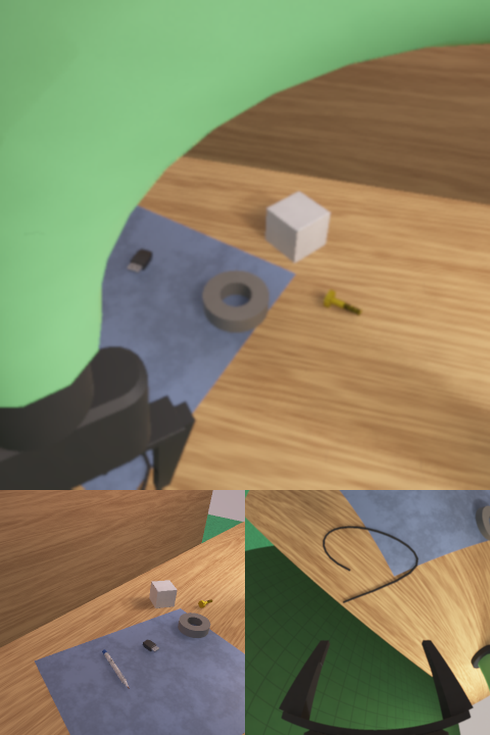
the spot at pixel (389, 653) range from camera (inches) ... 21
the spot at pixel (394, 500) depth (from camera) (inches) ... 5
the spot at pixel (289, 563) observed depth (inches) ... 17
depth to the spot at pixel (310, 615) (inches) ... 14
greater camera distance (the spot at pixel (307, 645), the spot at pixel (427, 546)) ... spot at pixel (307, 645)
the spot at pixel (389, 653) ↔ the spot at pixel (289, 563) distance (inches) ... 24
